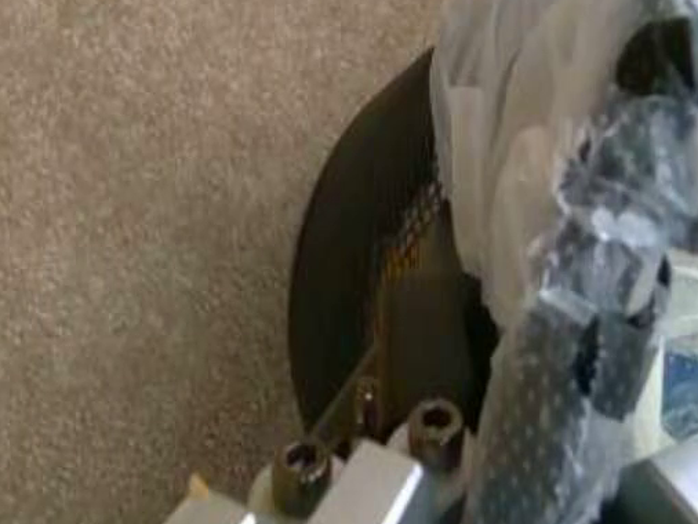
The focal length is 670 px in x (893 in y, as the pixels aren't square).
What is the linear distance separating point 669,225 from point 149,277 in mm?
281

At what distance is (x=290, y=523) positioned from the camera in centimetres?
10.1

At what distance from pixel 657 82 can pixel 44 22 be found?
0.328 m

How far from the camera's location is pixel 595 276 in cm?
9.3

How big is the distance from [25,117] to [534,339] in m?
0.307

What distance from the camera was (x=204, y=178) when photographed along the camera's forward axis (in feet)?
1.152

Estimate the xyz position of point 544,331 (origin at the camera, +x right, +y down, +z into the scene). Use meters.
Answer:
(0.028, 0.007, 0.093)

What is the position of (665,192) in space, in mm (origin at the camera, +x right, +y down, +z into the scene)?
(45, -7, 92)

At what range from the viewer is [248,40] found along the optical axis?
0.374 meters

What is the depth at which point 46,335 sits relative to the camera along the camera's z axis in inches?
12.51

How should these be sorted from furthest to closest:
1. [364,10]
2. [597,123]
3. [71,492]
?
[364,10], [71,492], [597,123]

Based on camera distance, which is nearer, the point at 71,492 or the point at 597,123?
the point at 597,123

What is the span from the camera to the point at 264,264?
35.1cm

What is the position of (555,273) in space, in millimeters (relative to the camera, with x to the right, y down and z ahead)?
(30, 1, 94)

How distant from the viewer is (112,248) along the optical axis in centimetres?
33.3

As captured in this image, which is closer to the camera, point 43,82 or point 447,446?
point 447,446

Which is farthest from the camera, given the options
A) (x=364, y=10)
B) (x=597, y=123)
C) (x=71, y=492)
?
(x=364, y=10)

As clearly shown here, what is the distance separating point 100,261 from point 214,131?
0.247 feet

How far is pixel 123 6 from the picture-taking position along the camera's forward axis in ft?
1.177

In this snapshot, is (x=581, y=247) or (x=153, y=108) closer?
(x=581, y=247)

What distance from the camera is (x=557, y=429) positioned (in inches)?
3.60

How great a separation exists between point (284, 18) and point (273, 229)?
9.4cm

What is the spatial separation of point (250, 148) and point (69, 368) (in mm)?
120
